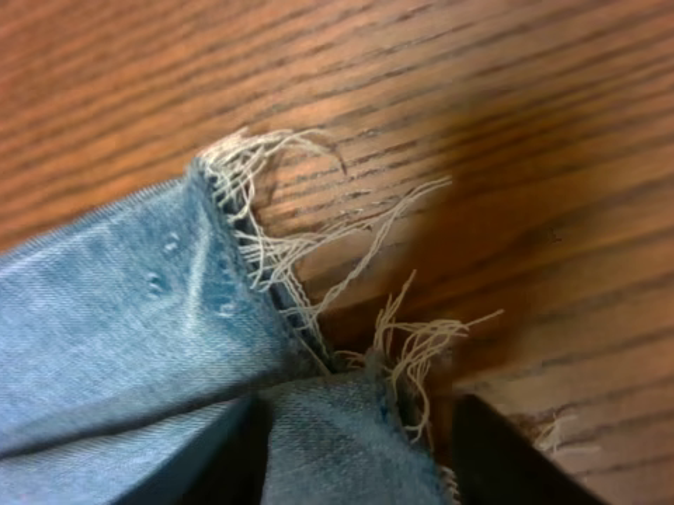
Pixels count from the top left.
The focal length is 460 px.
[INFO] 3D dist the spot at (2, 467) to the spot at (395, 410) (centimetres): 12.5
[INFO] the spot at (587, 263) depth (from camera) (centimetres): 9.4
[INFO] the spot at (2, 467) distance from lens (centimetres): 14.3
[INFO] Euclidean the spot at (371, 303)–the spot at (587, 263) (centimetres): 4.8
[INFO] the spot at (662, 331) range from camera (centimetres): 9.4
[INFO] point-to-point distance the spot at (208, 52)–the spot at (662, 331) (centimetres): 11.6
[INFO] the spot at (462, 204) camera range (centimetres): 9.7
